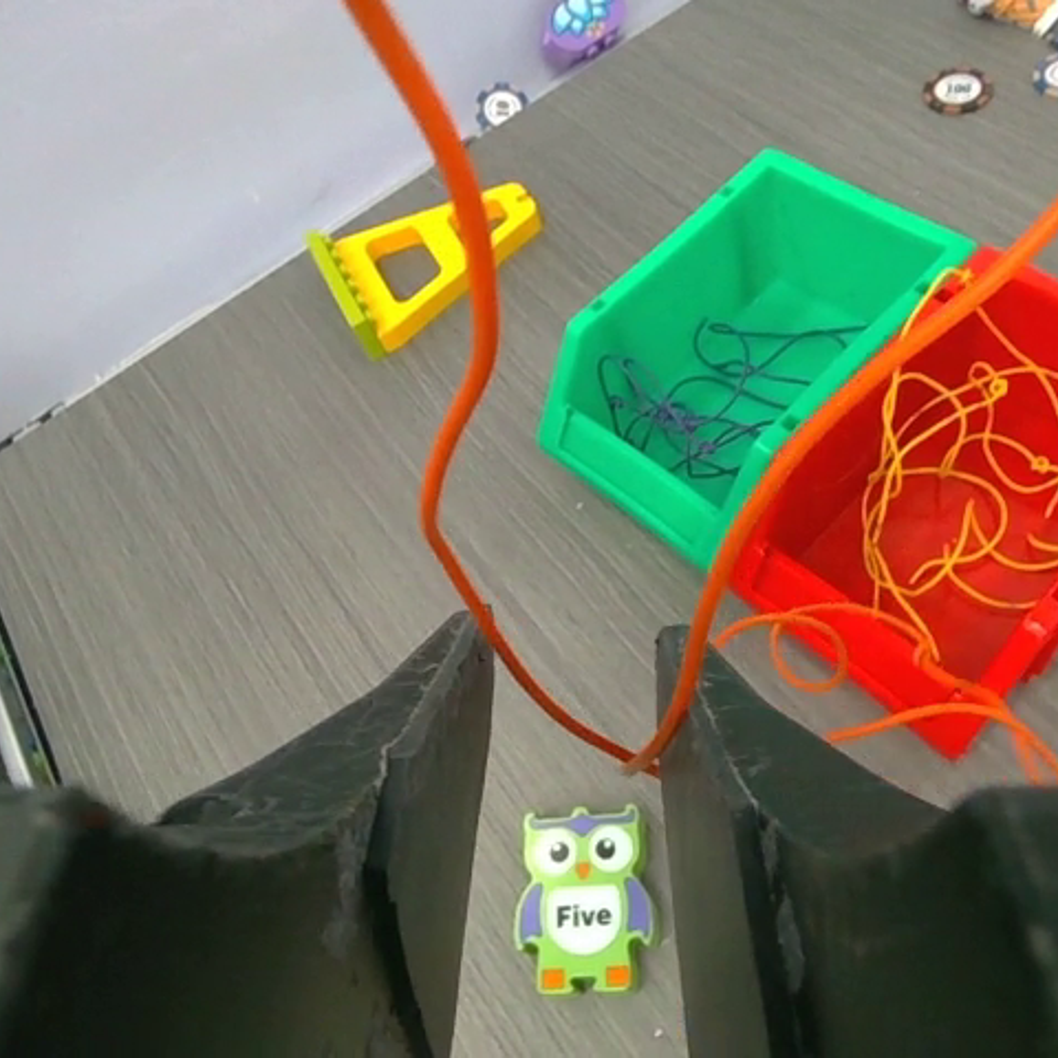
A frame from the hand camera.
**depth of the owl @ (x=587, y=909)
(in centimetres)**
36.9 centimetres

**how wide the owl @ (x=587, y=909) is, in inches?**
2.0 inches

